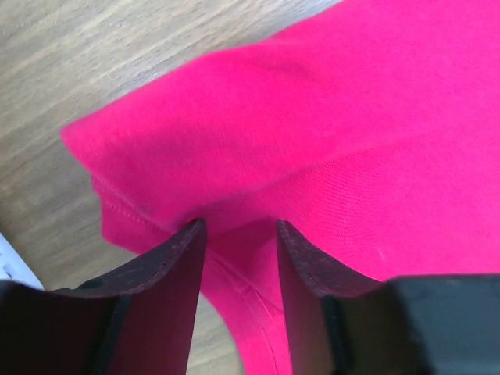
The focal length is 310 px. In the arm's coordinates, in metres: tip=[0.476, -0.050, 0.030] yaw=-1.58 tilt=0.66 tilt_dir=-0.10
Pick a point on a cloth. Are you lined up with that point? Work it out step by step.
Cloth: at (349, 126)
Spot straight below the gripper: (239, 222)
Offset right in the picture ≈ 0.053 m
Offset up in the picture ≈ 0.046 m
Picture right, in the arm's axes = (cos(yaw), sin(yaw)) = (cos(-1.58), sin(-1.58)) = (-0.009, -1.000)
Picture up, in the arm's axes = (-sin(yaw), cos(yaw)) = (1.000, -0.009)
Move = offset right · picture right + offset up · picture up = 0.053 · (-0.009, -1.000) + 0.046 · (1.000, -0.009) = (0.046, -0.053) m
Goal = tip + move = (0.476, -0.050) + (0.046, -0.053) = (0.522, -0.103) m
Length of the move = √(0.046² + (-0.053)²) = 0.070 m
Lined up (within 0.02 m)? 0.070 ≥ 0.02, so no
